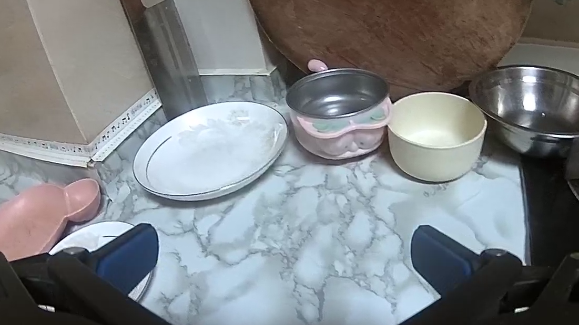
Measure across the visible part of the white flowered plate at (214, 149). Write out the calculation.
True size: about 20.9 cm
Opposite edges: (134, 173), (287, 130)
Apparent size = sqrt((287 - 134)^2 + (173 - 130)^2) = 159 px
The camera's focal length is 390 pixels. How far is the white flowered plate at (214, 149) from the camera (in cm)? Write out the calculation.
Distance from the camera = focal length * true size / apparent size = 390 * 20.9 / 159 = 51.3 cm
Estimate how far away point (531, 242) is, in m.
0.30
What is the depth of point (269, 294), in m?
0.33
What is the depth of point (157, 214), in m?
0.45
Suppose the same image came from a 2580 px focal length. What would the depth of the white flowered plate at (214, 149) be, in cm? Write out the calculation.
Distance from the camera = focal length * true size / apparent size = 2580 * 20.9 / 159 = 339.1 cm
